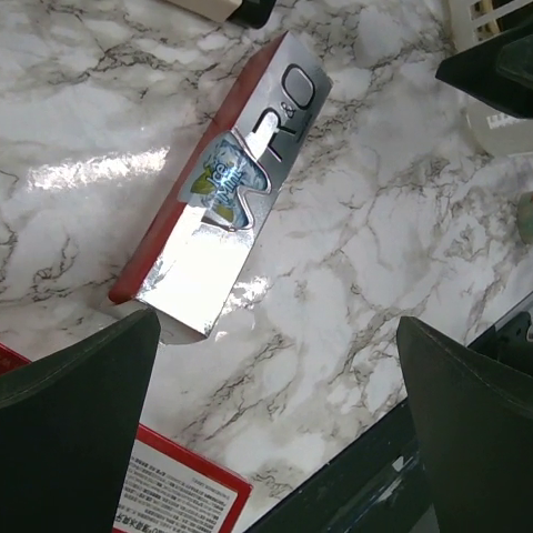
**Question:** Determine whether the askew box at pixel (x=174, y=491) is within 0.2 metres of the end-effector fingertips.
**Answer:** yep

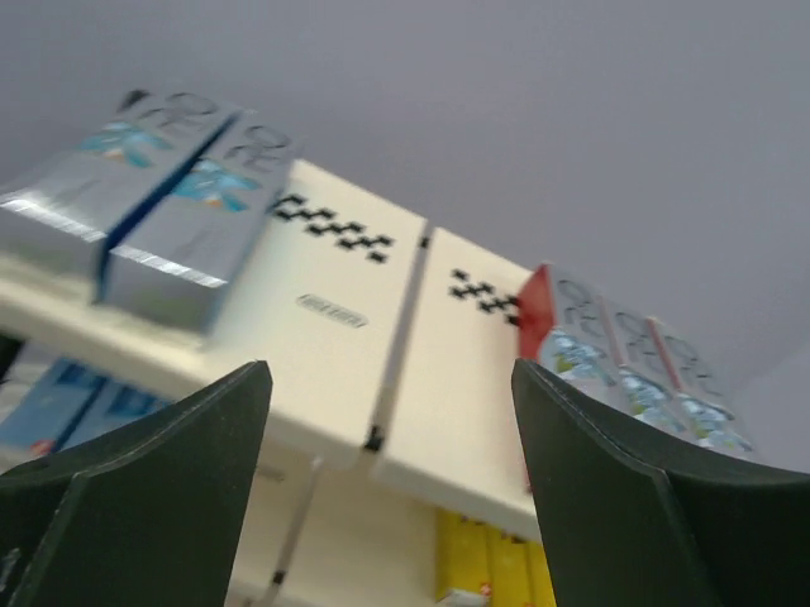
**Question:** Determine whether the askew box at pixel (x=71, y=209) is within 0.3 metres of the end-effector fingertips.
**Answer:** yep

